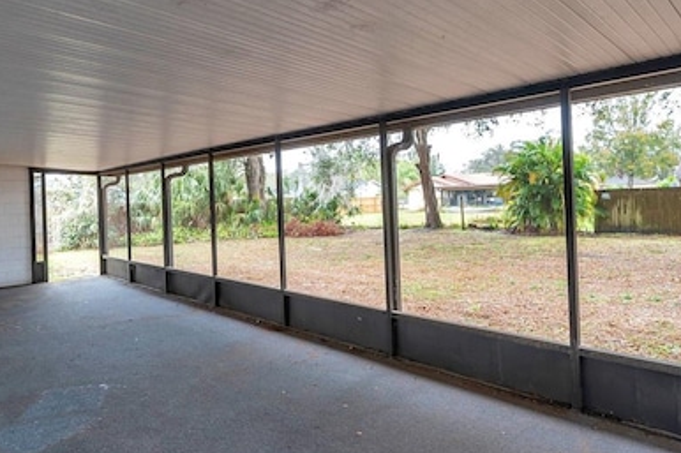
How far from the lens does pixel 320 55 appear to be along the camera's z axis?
109 inches

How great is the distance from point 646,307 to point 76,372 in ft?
17.9

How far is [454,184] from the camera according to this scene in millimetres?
10695

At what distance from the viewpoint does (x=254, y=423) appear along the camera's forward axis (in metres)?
3.30

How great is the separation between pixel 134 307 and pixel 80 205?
8629mm

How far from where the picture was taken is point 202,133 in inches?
218

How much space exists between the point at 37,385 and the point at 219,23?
3.54 m

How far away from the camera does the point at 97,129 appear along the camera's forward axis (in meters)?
5.09

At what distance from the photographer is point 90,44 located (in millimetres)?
2473

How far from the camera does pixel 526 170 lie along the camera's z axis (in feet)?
20.7

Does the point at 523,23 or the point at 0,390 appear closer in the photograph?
the point at 523,23

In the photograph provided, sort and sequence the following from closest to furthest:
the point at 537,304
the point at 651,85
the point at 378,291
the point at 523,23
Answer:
the point at 523,23 → the point at 651,85 → the point at 537,304 → the point at 378,291

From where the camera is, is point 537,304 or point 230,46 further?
point 537,304

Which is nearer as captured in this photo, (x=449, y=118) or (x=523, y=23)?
(x=523, y=23)

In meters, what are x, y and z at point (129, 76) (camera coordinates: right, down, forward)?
(-1.39, -1.00, 3.10)

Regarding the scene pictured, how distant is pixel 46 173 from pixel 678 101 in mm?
11702

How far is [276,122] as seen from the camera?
4.92 meters

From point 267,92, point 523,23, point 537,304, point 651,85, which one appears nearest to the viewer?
point 523,23

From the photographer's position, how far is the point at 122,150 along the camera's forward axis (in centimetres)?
702

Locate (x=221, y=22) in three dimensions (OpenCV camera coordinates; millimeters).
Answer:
(-563, -973, 2200)

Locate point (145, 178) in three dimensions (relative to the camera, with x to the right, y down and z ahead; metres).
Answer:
(-5.64, -1.42, 13.77)

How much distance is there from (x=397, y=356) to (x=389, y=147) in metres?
2.01

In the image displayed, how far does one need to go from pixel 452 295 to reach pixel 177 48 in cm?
455
